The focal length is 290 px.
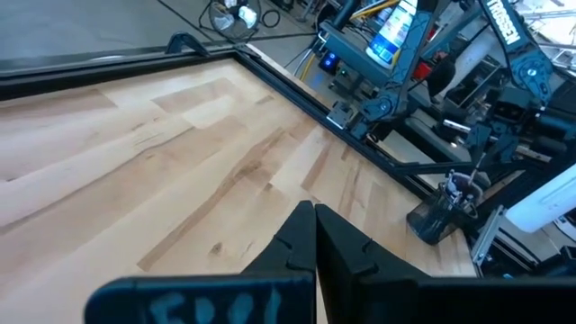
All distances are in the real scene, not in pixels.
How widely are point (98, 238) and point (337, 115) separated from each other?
0.602 meters

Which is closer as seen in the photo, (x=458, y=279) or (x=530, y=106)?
(x=458, y=279)

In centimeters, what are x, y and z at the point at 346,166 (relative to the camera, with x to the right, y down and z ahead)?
(12.2, 0.5, 63.0)

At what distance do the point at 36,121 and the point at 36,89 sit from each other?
5.2 cm

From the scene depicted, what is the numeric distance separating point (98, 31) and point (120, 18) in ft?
1.238

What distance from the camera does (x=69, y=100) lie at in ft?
1.169

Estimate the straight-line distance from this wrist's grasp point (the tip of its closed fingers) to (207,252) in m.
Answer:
0.235

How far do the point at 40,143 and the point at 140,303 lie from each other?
1.162 feet

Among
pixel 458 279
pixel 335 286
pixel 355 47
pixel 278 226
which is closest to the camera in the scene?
pixel 458 279

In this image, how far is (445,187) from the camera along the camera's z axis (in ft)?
1.845

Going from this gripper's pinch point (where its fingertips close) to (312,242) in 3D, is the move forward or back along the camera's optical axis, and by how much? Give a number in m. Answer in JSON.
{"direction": "back", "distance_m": 0.036}

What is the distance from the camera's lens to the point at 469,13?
784 millimetres

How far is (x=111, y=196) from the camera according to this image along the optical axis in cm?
29.7

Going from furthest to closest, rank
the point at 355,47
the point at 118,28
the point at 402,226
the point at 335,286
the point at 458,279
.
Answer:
the point at 118,28 > the point at 355,47 > the point at 402,226 > the point at 335,286 > the point at 458,279

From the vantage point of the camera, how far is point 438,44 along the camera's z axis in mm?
863

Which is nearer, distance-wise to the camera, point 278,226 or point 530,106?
point 278,226

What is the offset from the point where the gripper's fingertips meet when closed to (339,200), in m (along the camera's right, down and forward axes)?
(0.078, 0.045, 0.413)

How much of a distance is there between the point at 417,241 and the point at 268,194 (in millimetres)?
327

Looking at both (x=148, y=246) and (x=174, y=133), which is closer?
(x=148, y=246)

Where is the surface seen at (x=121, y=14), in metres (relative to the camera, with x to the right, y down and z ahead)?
(-1.393, -1.238, 2.382)

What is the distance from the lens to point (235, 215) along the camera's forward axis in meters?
0.368

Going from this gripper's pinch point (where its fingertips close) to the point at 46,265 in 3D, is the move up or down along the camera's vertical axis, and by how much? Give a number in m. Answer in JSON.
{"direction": "down", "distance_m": 0.061}

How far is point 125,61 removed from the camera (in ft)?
1.474

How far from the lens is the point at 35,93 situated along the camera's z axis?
1.099 feet

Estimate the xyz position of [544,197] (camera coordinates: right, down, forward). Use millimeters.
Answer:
(543, 70, 617)

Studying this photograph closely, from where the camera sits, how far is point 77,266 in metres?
0.237

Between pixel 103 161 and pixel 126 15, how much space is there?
2700 mm
